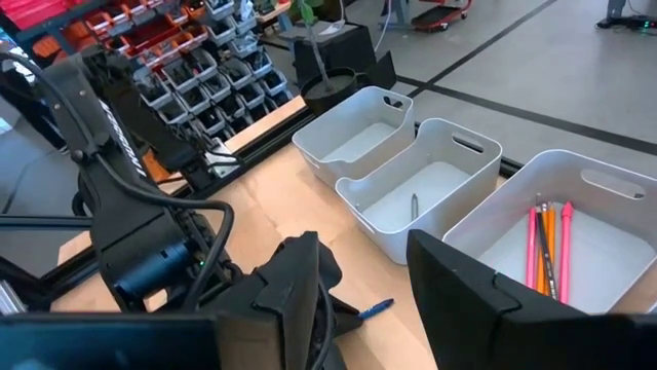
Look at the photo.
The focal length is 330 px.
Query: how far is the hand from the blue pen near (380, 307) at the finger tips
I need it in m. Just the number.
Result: 0.321
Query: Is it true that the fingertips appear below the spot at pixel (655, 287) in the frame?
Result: No
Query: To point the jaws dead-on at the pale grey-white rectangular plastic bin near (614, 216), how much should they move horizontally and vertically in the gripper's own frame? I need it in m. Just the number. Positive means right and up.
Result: [0.305, -0.103]
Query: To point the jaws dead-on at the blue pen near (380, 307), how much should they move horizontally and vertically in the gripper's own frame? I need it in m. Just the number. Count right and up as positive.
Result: [0.050, -0.221]
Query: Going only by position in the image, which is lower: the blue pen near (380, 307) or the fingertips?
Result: The blue pen near (380, 307)
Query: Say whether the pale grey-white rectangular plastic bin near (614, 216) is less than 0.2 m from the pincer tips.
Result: No
